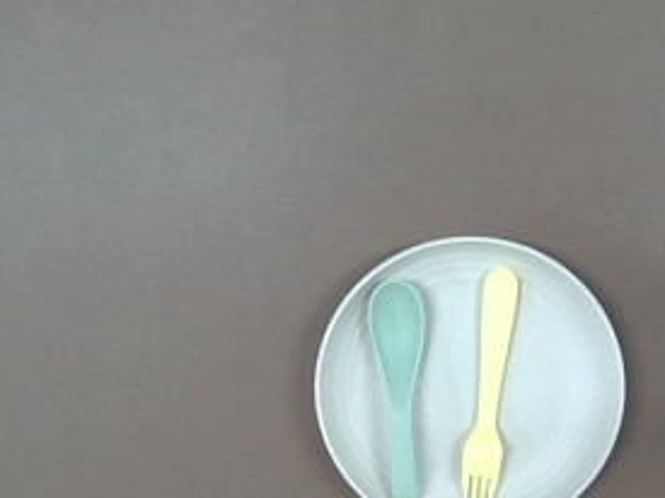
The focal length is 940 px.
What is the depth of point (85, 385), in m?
0.626
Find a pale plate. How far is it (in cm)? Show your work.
Location: (562, 412)
Edges: (315, 389), (622, 389)
Span in pixels = 622 − 315 = 307 px
True span ≈ 20.0 cm
Depth = focal length × true span ÷ span in pixels = 940 × 20.0 ÷ 307 = 61.2 cm
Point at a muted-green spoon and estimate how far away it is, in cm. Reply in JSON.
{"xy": [395, 313], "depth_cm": 60.8}
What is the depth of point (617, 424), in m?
0.612
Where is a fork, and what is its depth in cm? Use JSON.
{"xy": [496, 308], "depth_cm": 60.8}
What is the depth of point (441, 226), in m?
0.608
